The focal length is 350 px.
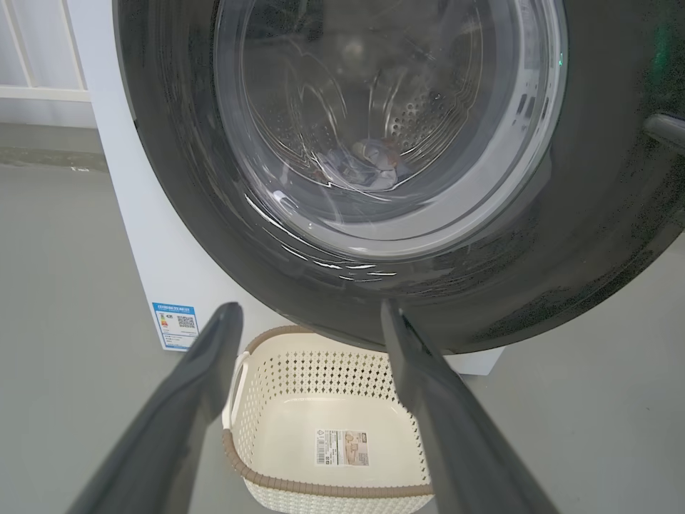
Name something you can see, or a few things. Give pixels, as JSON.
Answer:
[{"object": "washing machine door", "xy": [409, 143]}]

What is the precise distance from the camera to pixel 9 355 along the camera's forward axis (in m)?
0.55

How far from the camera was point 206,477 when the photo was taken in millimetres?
447

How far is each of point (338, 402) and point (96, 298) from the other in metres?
0.54

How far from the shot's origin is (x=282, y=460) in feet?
1.59

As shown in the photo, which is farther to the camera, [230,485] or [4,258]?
[4,258]

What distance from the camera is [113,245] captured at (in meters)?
0.81

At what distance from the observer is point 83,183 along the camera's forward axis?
1038mm

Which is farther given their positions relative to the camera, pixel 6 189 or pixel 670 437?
pixel 6 189

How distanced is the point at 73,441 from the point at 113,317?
0.818 feet

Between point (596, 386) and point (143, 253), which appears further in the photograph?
point (596, 386)

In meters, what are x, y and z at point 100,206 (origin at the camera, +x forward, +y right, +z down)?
(0.946, -0.693, -0.144)

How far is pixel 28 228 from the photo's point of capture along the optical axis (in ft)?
2.73

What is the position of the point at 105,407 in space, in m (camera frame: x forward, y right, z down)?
(0.509, -0.363, 0.233)

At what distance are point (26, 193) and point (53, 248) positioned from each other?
35.2 cm

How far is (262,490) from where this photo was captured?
337 mm

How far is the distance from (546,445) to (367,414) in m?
0.28

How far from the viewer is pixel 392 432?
0.54 meters
